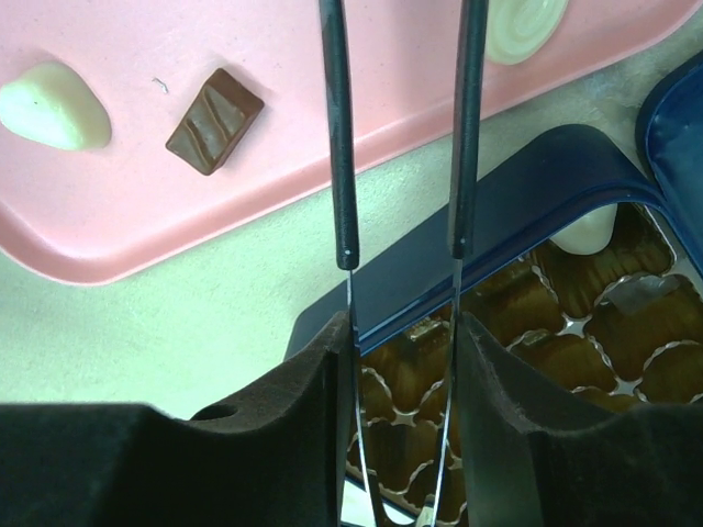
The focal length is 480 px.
In this picture, the pink tray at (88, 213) is left of the gripper or right?
Answer:
left
left or right for the chocolate at (224, 109)
Answer:
left
How far away along the pointing direction is the pink tray from the gripper fingertips? I need it in inches.
Answer:
2.8 in
Give the along-axis distance from the fingertip plane to the chocolate at (224, 109). I need it in inches.
Answer:
2.8 in
